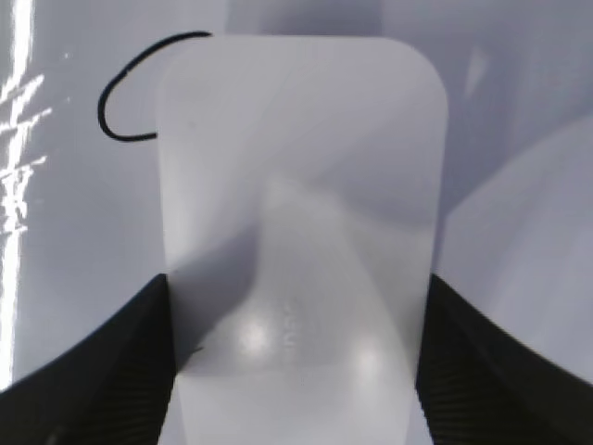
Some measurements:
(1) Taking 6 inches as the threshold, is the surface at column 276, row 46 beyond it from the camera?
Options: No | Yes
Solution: No
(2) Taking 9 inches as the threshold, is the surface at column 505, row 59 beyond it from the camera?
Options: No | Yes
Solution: No
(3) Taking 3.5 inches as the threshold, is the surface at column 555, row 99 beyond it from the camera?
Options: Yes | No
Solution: Yes
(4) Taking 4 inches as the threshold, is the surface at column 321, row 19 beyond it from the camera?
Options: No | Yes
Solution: Yes
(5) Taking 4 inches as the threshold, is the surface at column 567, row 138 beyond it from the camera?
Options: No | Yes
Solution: Yes
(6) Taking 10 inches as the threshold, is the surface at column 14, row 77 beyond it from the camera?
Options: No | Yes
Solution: No
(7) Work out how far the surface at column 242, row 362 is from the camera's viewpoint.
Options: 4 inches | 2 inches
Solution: 4 inches
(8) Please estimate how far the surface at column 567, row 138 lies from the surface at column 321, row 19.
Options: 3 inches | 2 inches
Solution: 3 inches
